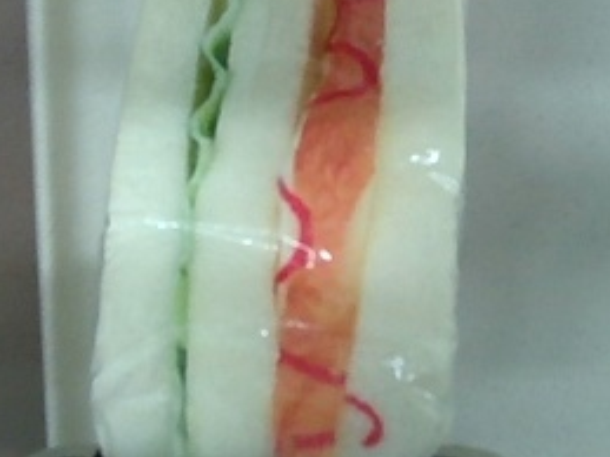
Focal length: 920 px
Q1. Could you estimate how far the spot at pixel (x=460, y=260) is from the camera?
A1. 9.2 in

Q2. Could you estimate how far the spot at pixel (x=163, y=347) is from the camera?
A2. 4.7 in

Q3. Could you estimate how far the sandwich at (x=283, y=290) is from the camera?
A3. 4.7 in

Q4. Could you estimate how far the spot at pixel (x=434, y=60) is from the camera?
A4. 5.2 in

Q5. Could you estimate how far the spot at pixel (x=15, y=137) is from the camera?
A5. 9.0 in

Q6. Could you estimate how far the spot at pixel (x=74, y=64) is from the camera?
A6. 8.5 in

